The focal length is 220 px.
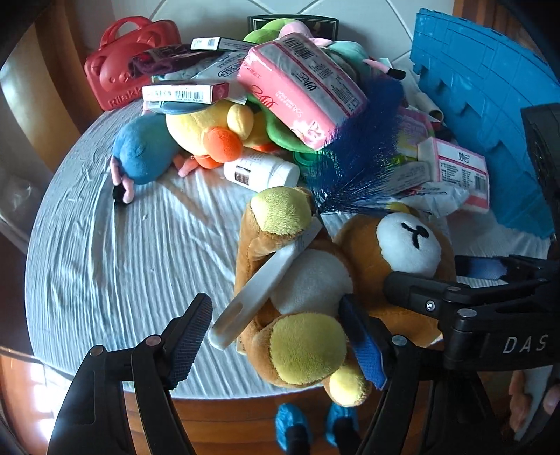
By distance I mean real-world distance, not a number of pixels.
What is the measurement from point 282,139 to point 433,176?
7.30 inches

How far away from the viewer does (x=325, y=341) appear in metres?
0.084

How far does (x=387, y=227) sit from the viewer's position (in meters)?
0.116

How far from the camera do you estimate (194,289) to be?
0.654ft

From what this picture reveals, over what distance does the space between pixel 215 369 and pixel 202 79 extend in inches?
11.03

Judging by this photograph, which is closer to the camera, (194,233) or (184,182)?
(194,233)

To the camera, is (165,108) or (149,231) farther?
(149,231)

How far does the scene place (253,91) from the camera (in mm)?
177

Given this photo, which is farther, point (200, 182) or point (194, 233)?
point (200, 182)

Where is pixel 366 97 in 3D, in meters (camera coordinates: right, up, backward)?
(0.097, 0.152, -0.180)

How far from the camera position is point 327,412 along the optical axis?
67.6 cm

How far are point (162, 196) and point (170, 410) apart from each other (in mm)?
269

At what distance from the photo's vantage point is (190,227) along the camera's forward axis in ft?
0.762

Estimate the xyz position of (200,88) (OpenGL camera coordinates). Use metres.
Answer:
(-0.066, 0.131, -0.146)

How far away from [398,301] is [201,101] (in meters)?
0.212

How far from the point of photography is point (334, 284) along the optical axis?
11.3cm

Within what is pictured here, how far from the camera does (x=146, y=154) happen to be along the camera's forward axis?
0.214 meters
